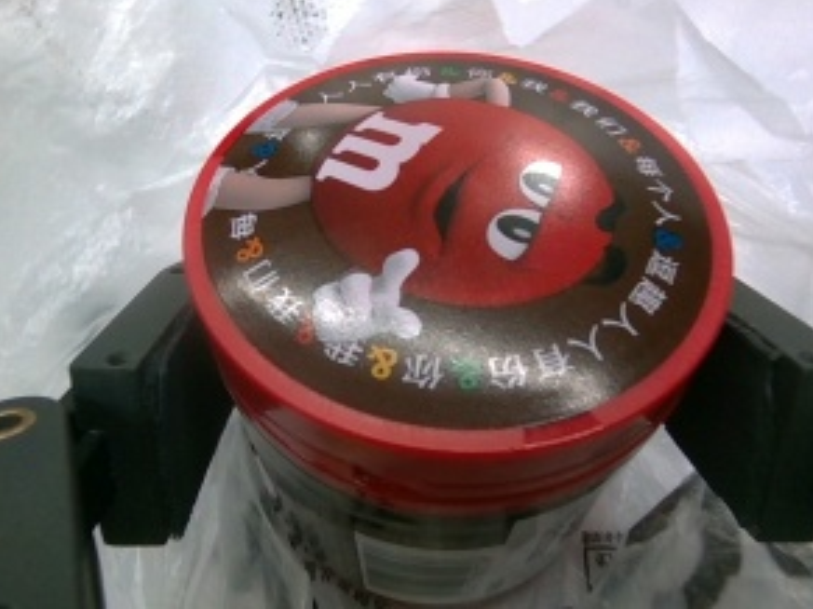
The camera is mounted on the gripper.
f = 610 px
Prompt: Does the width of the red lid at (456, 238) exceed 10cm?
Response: no

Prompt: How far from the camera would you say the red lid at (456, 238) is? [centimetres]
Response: 7.3cm

